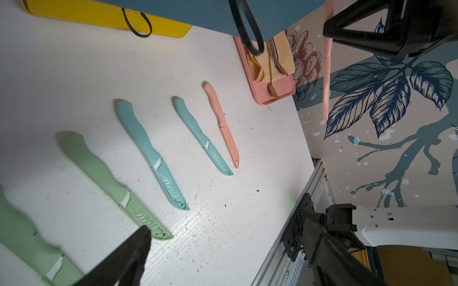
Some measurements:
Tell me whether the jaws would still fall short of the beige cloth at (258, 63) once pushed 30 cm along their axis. Yes
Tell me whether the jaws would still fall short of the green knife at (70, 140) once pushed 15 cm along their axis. No
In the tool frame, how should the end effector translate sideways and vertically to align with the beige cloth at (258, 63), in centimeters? 8.1 to the right and 6.6 up
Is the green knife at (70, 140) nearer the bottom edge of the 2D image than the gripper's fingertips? No
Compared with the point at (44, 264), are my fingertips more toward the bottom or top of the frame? Top
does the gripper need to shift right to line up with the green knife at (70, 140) No
